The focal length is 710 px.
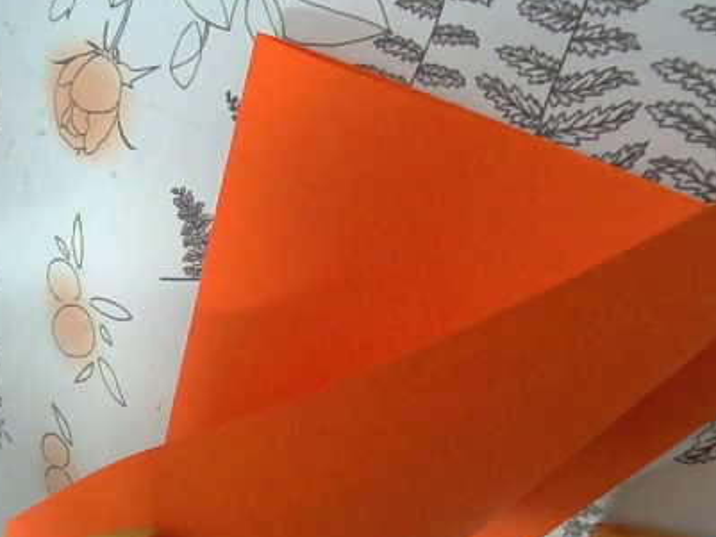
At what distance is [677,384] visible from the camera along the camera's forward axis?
78 mm

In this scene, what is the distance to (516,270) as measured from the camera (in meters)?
0.09

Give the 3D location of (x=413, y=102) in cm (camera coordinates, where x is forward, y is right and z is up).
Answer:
(9.2, 0.7, 2.1)

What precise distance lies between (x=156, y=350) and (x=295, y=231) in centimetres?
4.2

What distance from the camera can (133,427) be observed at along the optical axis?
0.13 meters

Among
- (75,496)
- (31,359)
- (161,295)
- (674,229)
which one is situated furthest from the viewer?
(31,359)

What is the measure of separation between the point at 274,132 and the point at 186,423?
53mm

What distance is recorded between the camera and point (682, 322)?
0.07 metres

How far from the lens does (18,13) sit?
0.434 feet

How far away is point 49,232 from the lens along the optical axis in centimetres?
13.8

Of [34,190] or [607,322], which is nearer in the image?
[607,322]

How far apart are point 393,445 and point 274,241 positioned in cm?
4.1

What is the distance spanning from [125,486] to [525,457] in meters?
0.05

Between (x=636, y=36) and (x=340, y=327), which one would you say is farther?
(x=340, y=327)

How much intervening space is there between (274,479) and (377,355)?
2.4 cm

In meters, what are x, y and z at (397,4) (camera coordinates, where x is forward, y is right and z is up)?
(0.093, 0.005, 0.034)

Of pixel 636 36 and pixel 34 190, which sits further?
pixel 34 190

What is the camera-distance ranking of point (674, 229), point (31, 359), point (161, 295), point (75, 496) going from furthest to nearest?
1. point (31, 359)
2. point (161, 295)
3. point (75, 496)
4. point (674, 229)

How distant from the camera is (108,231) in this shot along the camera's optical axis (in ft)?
0.42

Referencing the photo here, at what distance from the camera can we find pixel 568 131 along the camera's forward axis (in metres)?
0.08

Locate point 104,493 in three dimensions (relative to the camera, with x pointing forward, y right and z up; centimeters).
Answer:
(9.7, -3.5, -3.1)

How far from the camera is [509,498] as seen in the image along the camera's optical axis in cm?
7.6
